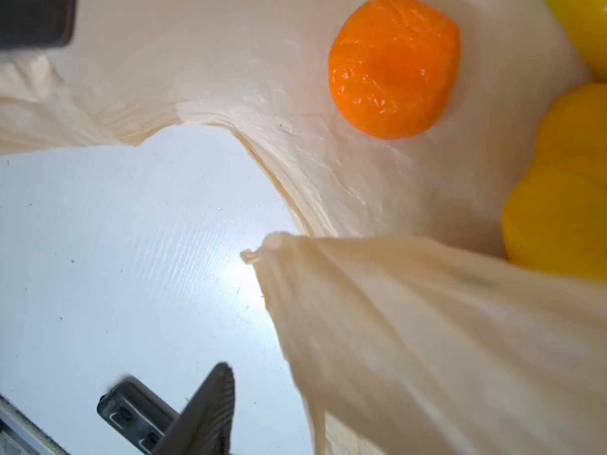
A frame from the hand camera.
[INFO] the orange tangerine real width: 0.056 meters
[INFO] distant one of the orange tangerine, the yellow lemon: the orange tangerine
